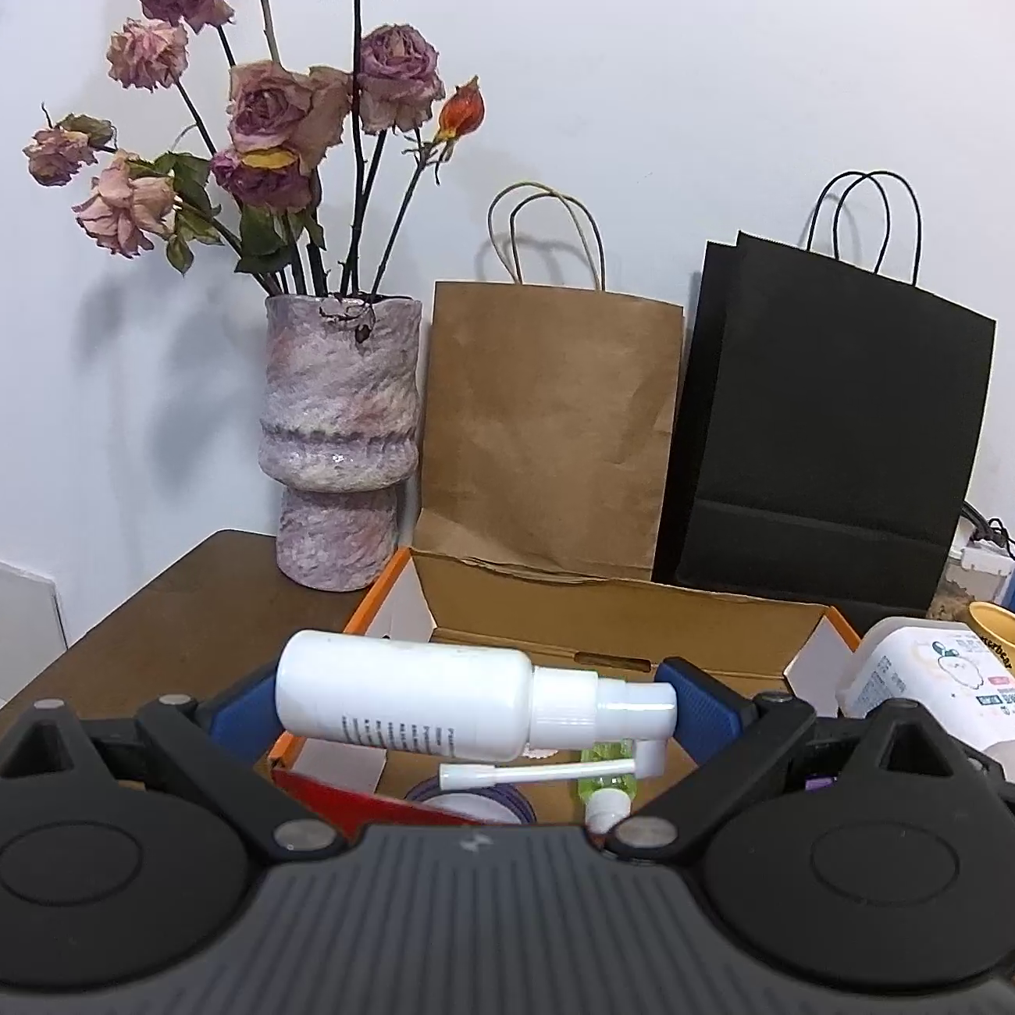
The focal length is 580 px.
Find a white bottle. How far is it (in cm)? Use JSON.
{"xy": [470, 703], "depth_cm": 12.2}
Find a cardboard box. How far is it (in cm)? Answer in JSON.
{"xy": [608, 625], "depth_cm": 41.4}
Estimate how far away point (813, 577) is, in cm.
41.2
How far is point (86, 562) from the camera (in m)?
0.662
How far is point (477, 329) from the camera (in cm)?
45.6
